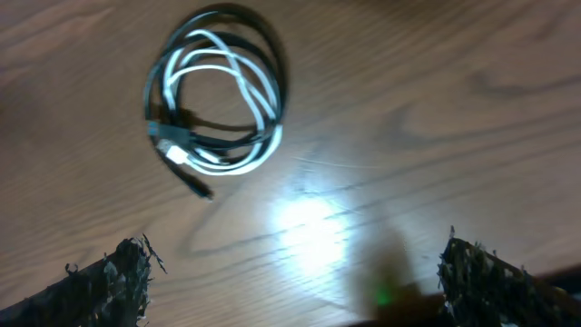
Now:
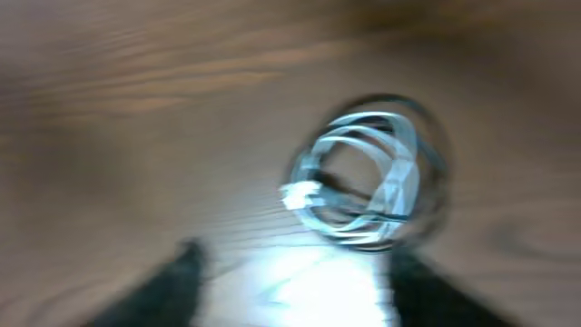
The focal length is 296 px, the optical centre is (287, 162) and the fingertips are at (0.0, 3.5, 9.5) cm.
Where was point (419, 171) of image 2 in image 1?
[265, 74]
